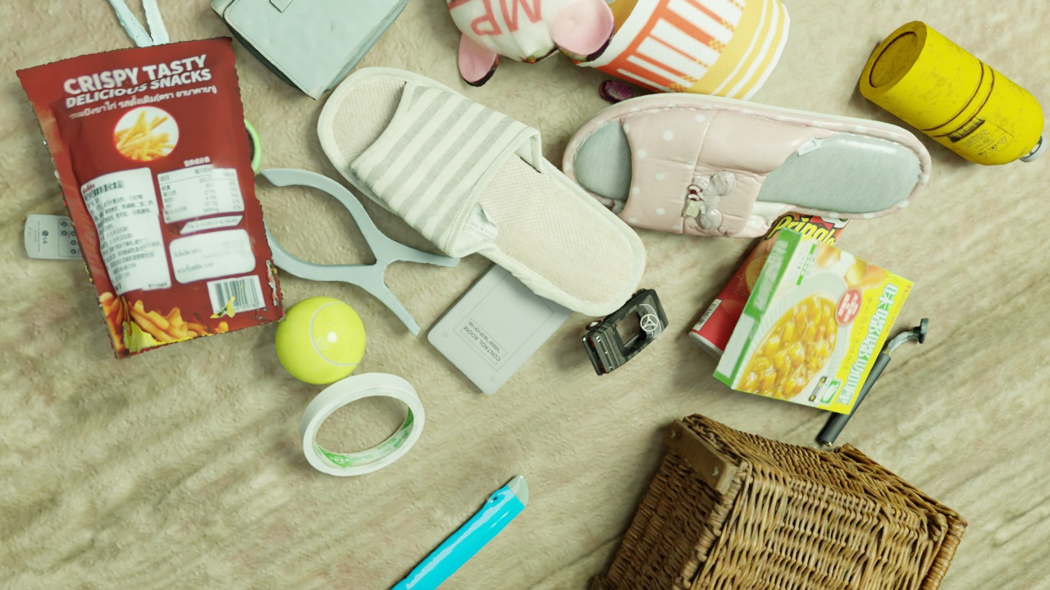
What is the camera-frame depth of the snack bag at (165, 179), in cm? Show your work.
Edge pixels: (122, 48), (192, 338)
Real size parallel to the image plane ≈ 20.4 cm
Apparent size = √((192 − 122)² + (338 − 48)²) = 298 px
Focal length ≈ 750 px
Distance = focal length × real size ÷ apparent size = 750 × 20.4 ÷ 298 = 51.3 cm
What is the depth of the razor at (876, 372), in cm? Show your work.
Edge pixels: (927, 318), (817, 443)
Real size parallel to the image plane ≈ 15.3 cm
Apparent size = √((927 − 817)² + (443 − 318)²) = 167 px
Distance = focal length × real size ÷ apparent size = 750 × 15.3 ÷ 167 = 68.7 cm
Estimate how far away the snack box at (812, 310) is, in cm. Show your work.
Edge pixels: (847, 252), (778, 400)
Real size parallel to the image plane ≈ 13.6 cm
Apparent size = √((847 − 778)² + (400 − 252)²) = 163 px
Distance = focal length × real size ÷ apparent size = 750 × 13.6 ÷ 163 = 62.6 cm
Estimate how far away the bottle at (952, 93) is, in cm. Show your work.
Edge pixels: (874, 48), (1042, 151)
Real size parallel to the image plane ≈ 16.8 cm
Apparent size = √((1042 − 874)² + (151 − 48)²) = 197 px
Distance = focal length × real size ÷ apparent size = 750 × 16.8 ÷ 197 = 64.0 cm
